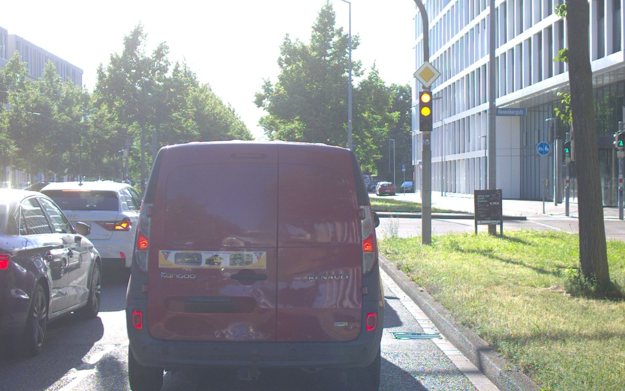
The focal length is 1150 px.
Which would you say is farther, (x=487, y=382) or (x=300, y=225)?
(x=487, y=382)

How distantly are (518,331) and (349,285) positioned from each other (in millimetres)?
3571

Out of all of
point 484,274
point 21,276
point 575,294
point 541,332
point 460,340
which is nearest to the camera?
point 21,276

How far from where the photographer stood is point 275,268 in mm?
7470

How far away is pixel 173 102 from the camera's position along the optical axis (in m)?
68.4

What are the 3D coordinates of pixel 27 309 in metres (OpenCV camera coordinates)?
(-2.29, 0.91, 9.22)

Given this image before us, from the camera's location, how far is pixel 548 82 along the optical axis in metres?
67.7

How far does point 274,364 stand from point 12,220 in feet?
10.6

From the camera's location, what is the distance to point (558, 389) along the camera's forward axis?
7689 millimetres

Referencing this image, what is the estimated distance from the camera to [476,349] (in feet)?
33.0

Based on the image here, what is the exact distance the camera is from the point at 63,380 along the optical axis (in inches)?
339

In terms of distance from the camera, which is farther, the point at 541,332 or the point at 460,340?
the point at 460,340

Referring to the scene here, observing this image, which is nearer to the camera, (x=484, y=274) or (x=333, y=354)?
(x=333, y=354)

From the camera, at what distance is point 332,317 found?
7491mm

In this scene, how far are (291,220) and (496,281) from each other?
836cm

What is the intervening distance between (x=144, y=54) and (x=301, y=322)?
62549 millimetres

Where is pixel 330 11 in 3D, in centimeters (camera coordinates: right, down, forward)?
(111, -1092, 6851)

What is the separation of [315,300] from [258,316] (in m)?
0.38

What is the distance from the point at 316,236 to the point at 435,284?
794 cm

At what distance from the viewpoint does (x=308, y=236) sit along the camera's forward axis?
24.7 feet

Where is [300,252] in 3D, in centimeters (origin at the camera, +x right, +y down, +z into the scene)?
(-8, 37, 747)

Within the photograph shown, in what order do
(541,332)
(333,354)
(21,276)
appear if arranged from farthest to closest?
(541,332)
(21,276)
(333,354)

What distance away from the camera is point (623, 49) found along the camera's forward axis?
51832mm
